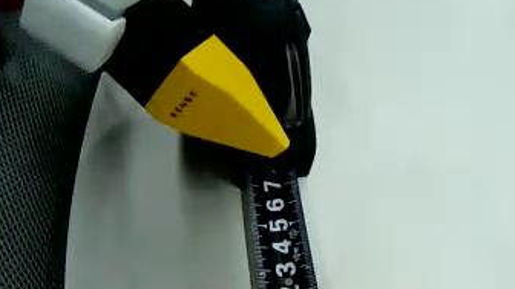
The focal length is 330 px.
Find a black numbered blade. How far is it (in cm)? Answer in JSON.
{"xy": [285, 288], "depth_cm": 11.8}
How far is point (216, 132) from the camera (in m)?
0.106
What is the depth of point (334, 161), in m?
0.165
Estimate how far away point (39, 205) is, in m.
0.157
